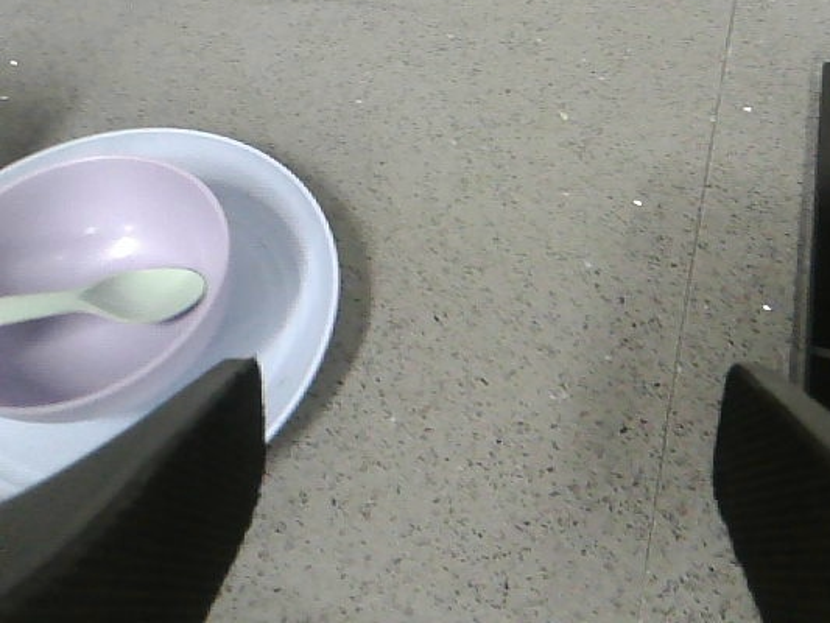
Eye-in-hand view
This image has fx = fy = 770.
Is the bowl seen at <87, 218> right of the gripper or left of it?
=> left
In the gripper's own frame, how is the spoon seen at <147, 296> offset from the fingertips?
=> 0.172 m to the left, 0.100 m down and 0.245 m forward
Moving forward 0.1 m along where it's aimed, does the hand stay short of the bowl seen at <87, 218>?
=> yes
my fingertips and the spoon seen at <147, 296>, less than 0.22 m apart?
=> no
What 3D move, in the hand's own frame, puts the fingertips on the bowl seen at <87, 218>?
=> 0.212 m to the left, 0.072 m down and 0.280 m forward
